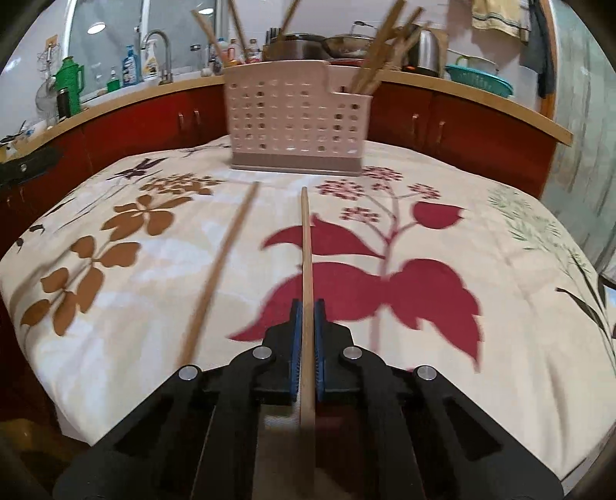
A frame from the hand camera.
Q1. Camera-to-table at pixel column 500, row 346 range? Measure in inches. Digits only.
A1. 4.1

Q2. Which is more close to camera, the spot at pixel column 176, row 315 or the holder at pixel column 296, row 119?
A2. spot at pixel column 176, row 315

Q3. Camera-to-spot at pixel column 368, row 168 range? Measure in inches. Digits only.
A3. 12.5

